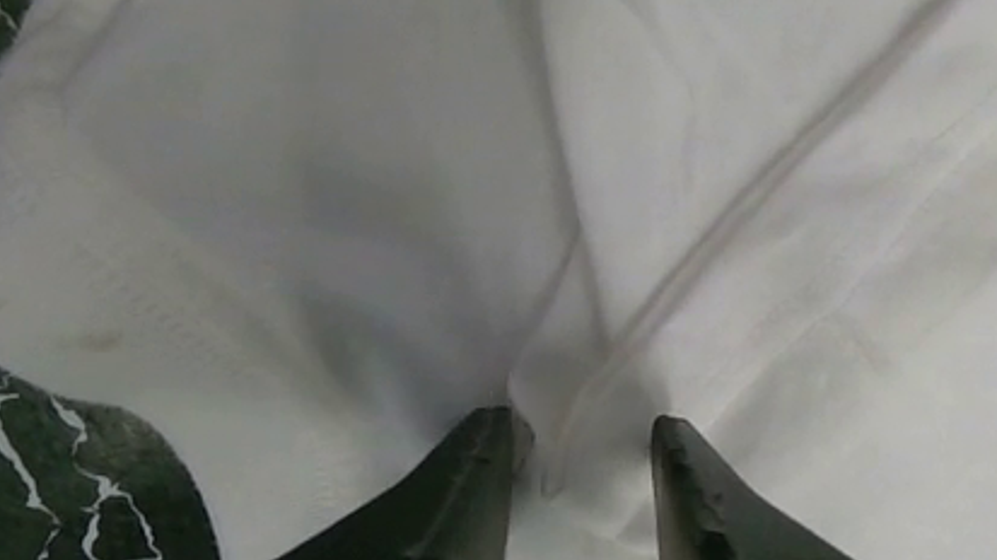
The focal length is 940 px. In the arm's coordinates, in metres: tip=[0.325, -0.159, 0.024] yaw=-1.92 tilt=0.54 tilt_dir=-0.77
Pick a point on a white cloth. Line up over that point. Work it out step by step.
White cloth: pixel (870, 107)
Spot straight below the gripper: (576, 435)
Error right in the image ≈ 0.046 m
Error up in the image ≈ 0.051 m
Image right, in the arm's axes = (cos(yaw), sin(yaw)) = (cos(-1.92), sin(-1.92)) = (-0.342, -0.940)
Image up, in the arm's axes = (-sin(yaw), cos(yaw)) = (0.940, -0.342)
Move = error right × image right + error up × image up = 0.046 × (-0.342, -0.940) + 0.051 × (0.940, -0.342) = (0.032, -0.061) m
Target = tip + move = (0.325, -0.159) + (0.032, -0.061) = (0.357, -0.220) m
Length of the move = √(0.032² + (-0.061)²) = 0.069 m
Lined up already (within 0.02 m)? 0.069 ≥ 0.02, so no
